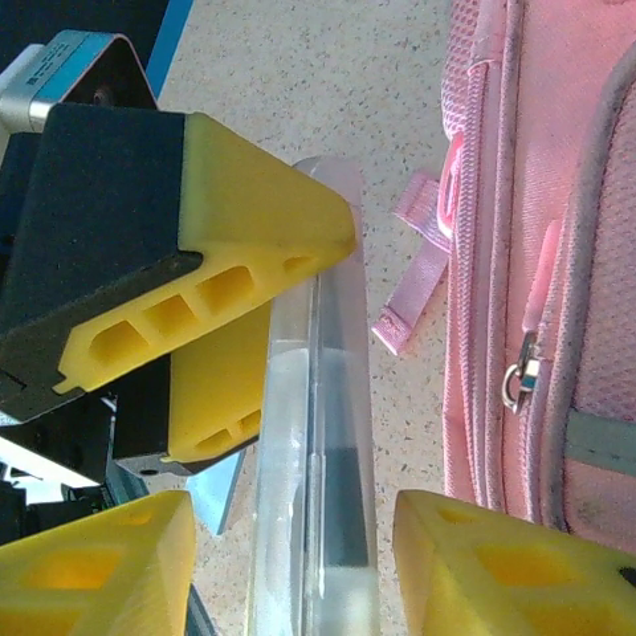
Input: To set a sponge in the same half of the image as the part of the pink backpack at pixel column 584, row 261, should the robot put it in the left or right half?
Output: Right
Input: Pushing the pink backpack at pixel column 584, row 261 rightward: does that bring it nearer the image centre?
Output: No
